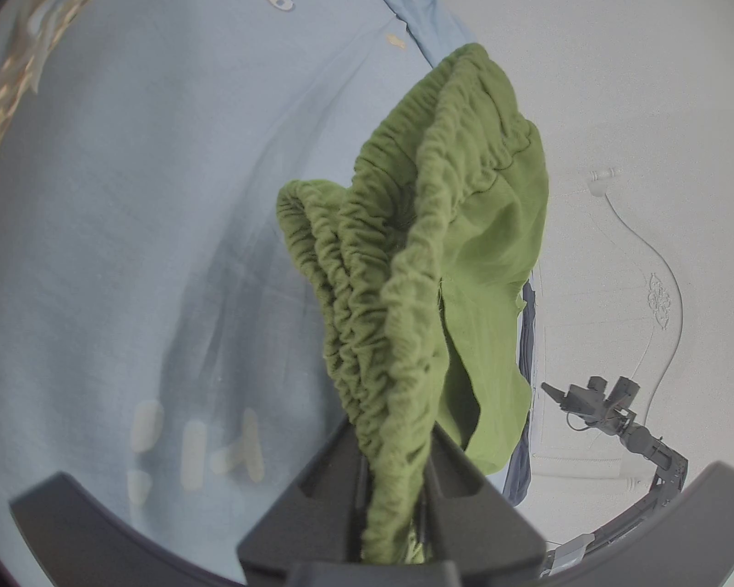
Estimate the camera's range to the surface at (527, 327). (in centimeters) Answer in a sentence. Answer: The distance from the camera to the surface at (527, 327) is 56.7 cm.
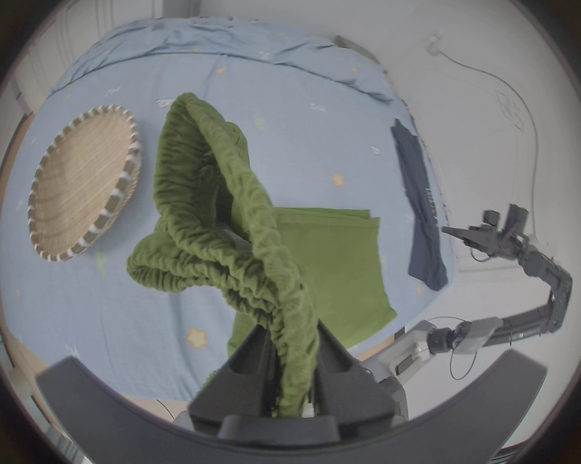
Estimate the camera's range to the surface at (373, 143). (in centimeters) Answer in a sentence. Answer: The distance from the camera to the surface at (373, 143) is 45.6 cm.
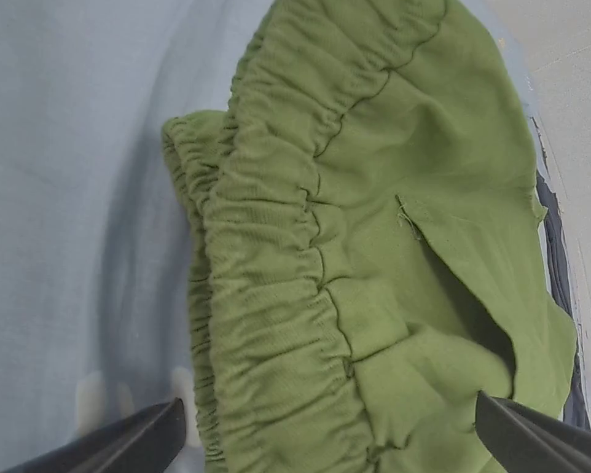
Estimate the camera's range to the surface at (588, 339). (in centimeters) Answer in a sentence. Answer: The distance from the camera to the surface at (588, 339) is 65.9 cm.
